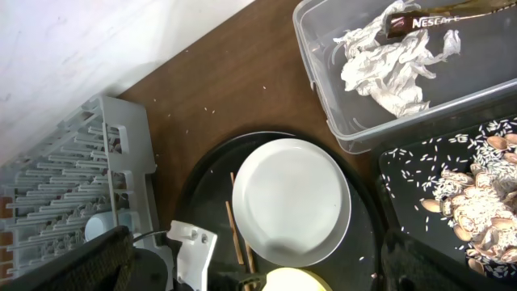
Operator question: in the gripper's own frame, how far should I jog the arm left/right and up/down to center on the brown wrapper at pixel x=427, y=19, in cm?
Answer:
Right by 20.4 centimeters and up by 7.8 centimeters
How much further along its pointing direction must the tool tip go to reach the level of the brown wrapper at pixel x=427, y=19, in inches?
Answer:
10.9 inches
